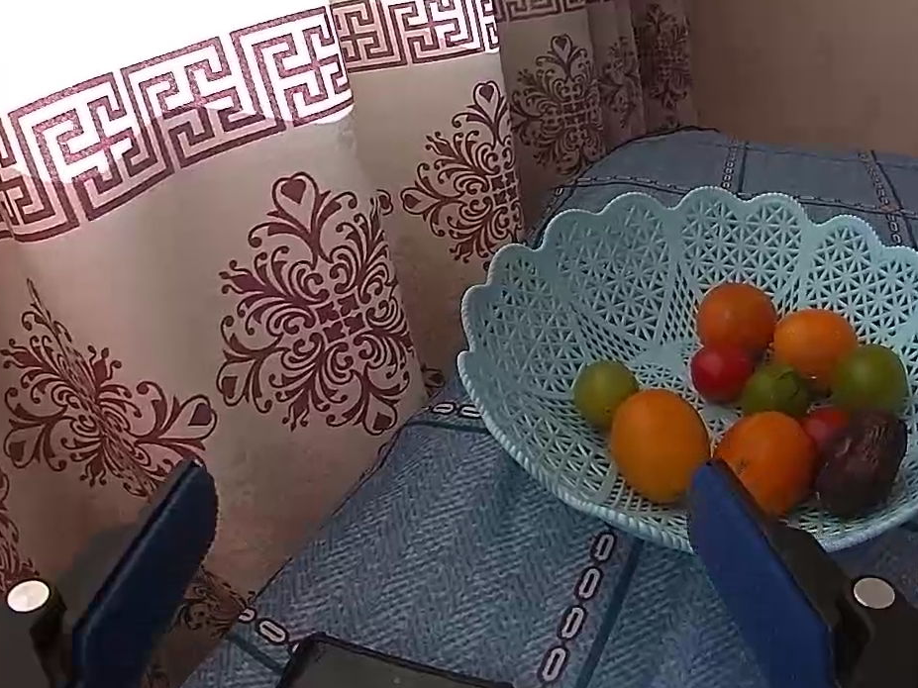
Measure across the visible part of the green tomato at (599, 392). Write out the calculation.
Physical size ~ 2.6 cm
Edges: (583, 416), (621, 362)
Size in pixels = sqrt((621 - 583)**2 + (416 - 362)**2) = 66 px
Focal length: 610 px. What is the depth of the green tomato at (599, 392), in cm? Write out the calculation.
Depth = focal length * physical size / size in pixels = 610 * 2.6 / 66 = 24.0 cm
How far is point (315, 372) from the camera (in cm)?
29.3
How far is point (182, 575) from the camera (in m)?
0.09
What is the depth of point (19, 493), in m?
0.23
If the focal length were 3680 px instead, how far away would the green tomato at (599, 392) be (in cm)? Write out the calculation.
Depth = focal length * physical size / size in pixels = 3680 * 2.6 / 66 = 145.0 cm
